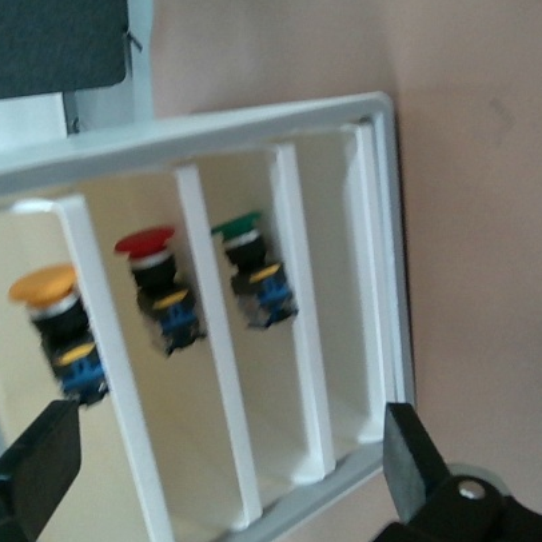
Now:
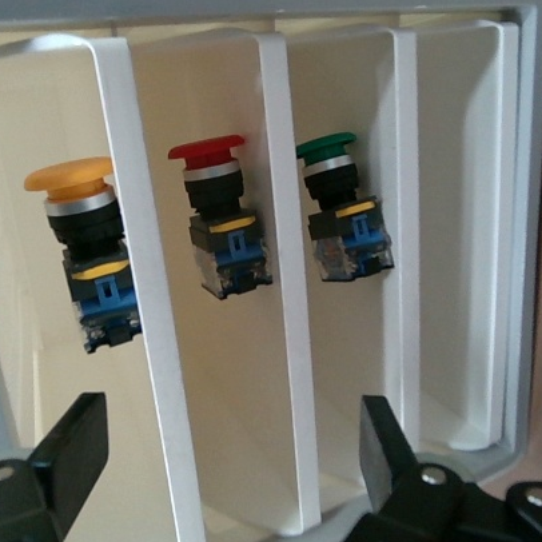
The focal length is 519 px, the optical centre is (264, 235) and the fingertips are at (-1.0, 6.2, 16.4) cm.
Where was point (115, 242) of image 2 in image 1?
[83, 330]
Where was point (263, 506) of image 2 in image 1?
[216, 509]
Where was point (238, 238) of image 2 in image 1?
[176, 307]
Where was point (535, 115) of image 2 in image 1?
[391, 188]
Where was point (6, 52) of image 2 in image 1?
out of view
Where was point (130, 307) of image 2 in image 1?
[99, 376]
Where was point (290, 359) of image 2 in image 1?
[224, 392]
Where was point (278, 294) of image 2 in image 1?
[210, 348]
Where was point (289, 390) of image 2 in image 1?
[226, 417]
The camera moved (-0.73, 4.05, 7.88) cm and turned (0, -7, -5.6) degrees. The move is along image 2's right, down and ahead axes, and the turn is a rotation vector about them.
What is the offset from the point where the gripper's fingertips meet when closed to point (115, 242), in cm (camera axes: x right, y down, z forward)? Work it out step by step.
Match in image 1: (83, 330)
Lens distortion: small
Corrected for the turn = (83, 330) rotated by (0, 7, 5.6) degrees = (143, 312)
Parallax in y = 312 - 242 = 70 px
Pixels from centre = 312 - 235 = 77 px
Depth = (focal length × move down - pixels from centre × move ahead) / parallax = (519 × 4.05 - 77 × 7.88) / 70 = (2101.95 - 606.76) / 70 = 1495.19 / 70 = 21.4 cm
Right of the camera = (x - centre x) × depth / focal length = (115 - 264) × 21.4 / 519 = -6.1 cm
Down from the camera = (y - centre y) × depth / focal length = (242 - 235) × 21.4 / 519 = 0.3 cm
Offset = (right, down, depth) - fingertips = (-6.1, 0.3, 21.4) - (-1.0, 6.2, 16.4) = (-5.1, -5.9, 5.0) cm
Would the fingertips close on that exact spot? no
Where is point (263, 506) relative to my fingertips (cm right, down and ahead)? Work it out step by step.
Match in image 1: (216, 509)
Lens distortion: small
Corrected for the turn = (216, 509) rotated by (0, 7, 5.6) degrees = (253, 504)
Parallax in x = 253 - 263 = -10 px
Pixels from centre = 253 - 264 = -11 px
Depth = (focal length × move right - pixels from centre × move ahead) / parallax = (519 × (-0.73) - (-11) × 7.88) / (-10) = (-378.87 - (-86.68)) / (-10) = -292.19 / (-10) = 29.2 cm
Right of the camera ≈ 0.0 cm
Down from the camera ≈ 15.4 cm
Offset = (right, down, depth) - fingertips = (0.0, 15.4, 29.2) - (-1.0, 6.2, 16.4) = (1.0, 9.2, 12.8) cm
Would the fingertips close on that exact spot? no
